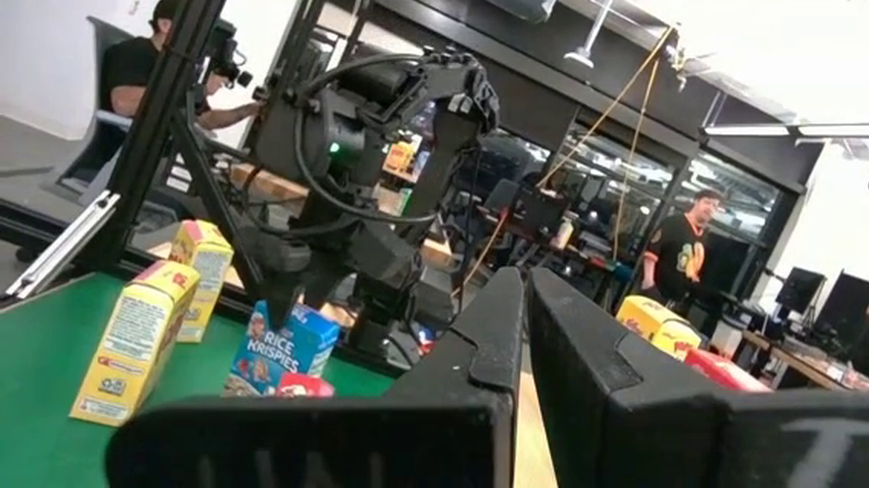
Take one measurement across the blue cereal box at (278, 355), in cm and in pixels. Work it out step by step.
Real size ≈ 8.0 cm
Edges: (244, 342), (322, 372)
Size in pixels = √((322 - 244)² + (372 - 342)²) = 84 px
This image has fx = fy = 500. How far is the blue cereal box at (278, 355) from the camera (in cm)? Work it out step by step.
Depth = focal length × real size / size in pixels = 500 × 8.0 / 84 = 47.6 cm
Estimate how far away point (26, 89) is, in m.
3.33
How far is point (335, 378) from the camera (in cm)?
63.8
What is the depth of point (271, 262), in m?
0.41
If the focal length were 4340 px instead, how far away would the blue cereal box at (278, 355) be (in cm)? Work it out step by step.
Depth = focal length × real size / size in pixels = 4340 × 8.0 / 84 = 413.3 cm
